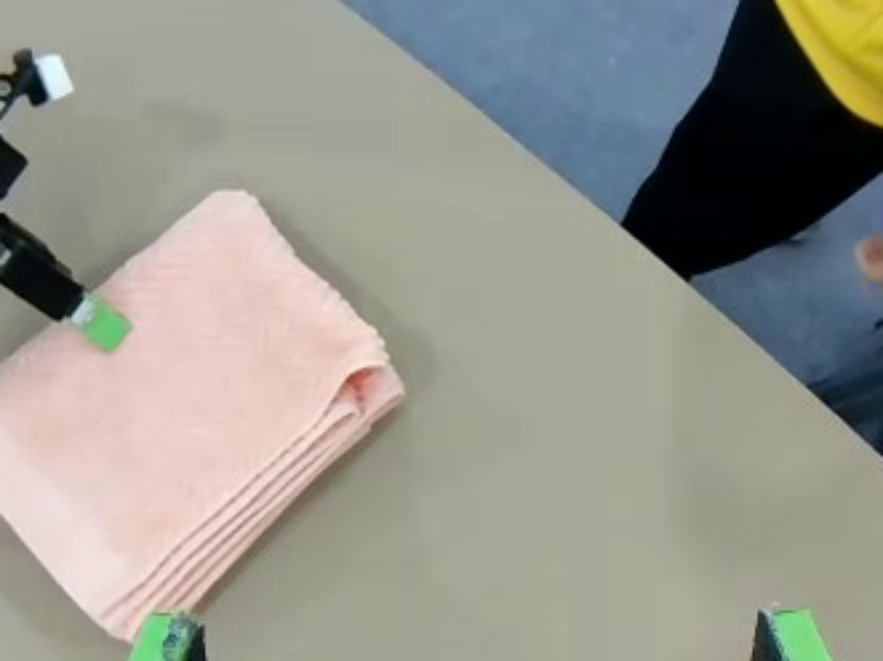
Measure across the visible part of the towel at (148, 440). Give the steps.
Actual size ~ 26.1 cm
Edge pixels: (31, 548), (324, 280)
Size in pixels = sqrt((324 - 31)**2 + (548 - 280)**2) = 397 px
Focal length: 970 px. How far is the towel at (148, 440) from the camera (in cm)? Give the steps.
Depth = focal length * actual size / size in pixels = 970 * 26.1 / 397 = 63.8 cm
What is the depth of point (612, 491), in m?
0.67
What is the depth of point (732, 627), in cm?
65.6
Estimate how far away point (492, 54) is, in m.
1.76
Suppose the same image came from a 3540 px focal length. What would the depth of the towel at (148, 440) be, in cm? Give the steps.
Depth = focal length * actual size / size in pixels = 3540 * 26.1 / 397 = 232.7 cm
